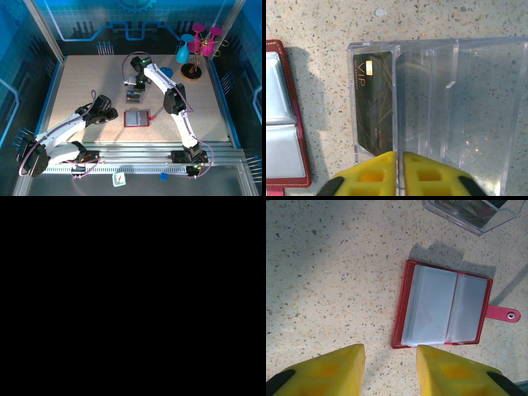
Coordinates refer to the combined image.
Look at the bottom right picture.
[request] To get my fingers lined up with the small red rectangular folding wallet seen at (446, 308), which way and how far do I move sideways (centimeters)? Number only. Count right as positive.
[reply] +6.9
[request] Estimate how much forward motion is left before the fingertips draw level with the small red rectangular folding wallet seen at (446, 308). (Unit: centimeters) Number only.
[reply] 11.4
